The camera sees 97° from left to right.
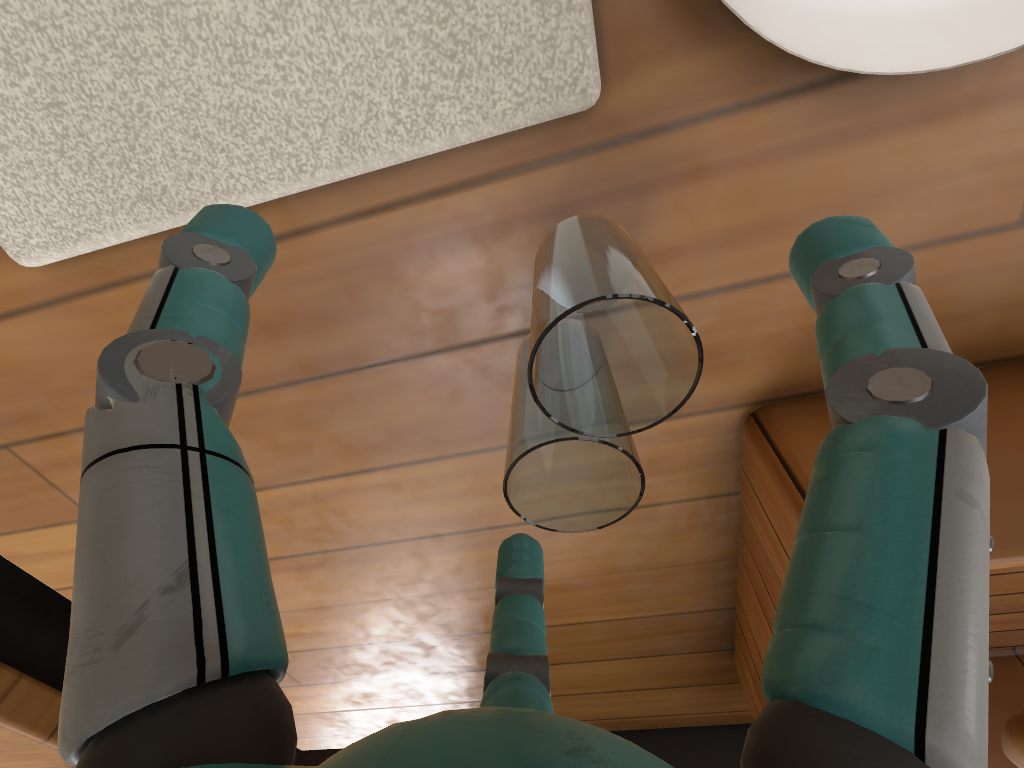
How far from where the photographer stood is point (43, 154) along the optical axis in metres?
0.237

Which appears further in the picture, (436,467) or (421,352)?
(436,467)

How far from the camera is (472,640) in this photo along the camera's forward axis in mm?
571

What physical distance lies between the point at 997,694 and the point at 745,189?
2.117 feet

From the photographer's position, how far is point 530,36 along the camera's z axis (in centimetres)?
20.2

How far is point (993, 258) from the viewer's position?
10.65 inches

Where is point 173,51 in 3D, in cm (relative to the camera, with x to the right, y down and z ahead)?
(-15.7, -15.4, 20.9)

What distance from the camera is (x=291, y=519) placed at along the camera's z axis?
44.0 centimetres

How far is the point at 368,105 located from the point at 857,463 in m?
0.245

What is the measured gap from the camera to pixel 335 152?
23.2 centimetres

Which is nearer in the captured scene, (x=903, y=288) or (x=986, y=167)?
(x=903, y=288)

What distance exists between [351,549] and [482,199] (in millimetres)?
374

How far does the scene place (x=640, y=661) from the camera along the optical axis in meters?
0.590

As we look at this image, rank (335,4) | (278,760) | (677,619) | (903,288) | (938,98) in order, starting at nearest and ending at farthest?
(278,760) < (903,288) < (335,4) < (938,98) < (677,619)

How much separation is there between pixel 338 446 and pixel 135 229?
19.8cm

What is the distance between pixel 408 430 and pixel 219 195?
19.9 centimetres

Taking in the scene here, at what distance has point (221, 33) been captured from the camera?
20.5 centimetres

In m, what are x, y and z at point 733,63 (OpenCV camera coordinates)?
(0.107, -0.155, 0.220)

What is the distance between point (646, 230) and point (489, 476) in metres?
0.235

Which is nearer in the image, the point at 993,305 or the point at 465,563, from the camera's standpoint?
the point at 993,305

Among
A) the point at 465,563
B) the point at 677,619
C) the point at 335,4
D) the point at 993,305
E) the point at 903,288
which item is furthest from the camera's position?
the point at 677,619

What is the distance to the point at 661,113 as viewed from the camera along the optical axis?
23.3 cm

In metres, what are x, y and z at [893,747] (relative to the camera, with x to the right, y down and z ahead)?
(0.034, 0.032, 0.040)
